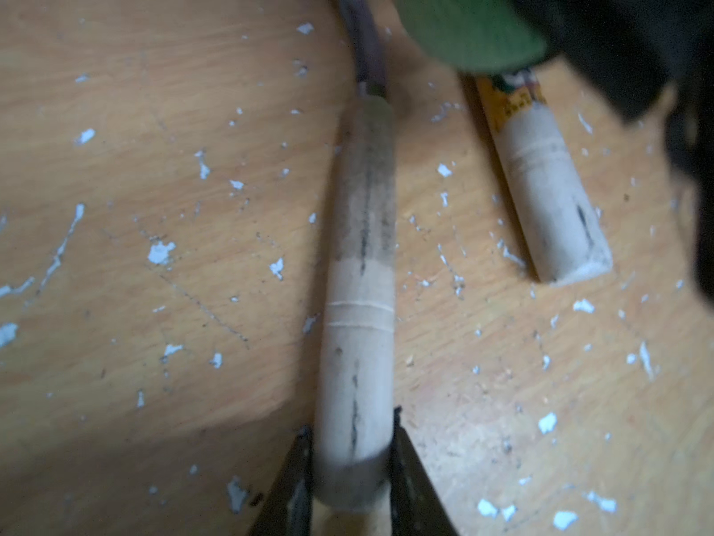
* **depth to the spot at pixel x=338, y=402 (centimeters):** 8.4
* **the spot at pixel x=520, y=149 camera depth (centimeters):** 12.7
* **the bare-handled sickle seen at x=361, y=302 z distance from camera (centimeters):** 9.2
